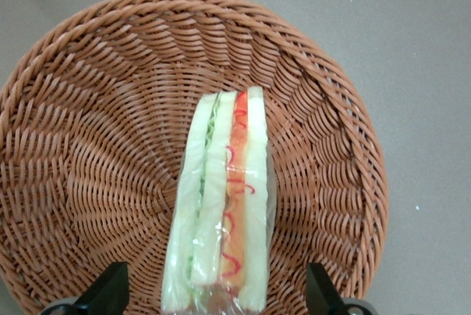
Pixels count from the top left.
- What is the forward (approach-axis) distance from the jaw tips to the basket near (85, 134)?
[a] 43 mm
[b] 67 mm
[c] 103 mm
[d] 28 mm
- c
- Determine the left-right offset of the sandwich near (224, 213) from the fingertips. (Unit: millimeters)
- Right: 3 mm.
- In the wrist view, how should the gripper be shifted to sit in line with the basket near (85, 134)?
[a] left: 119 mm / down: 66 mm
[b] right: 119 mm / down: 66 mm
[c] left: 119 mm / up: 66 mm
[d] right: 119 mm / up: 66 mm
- c
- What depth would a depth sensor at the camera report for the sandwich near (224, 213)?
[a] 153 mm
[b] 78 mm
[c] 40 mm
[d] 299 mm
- a
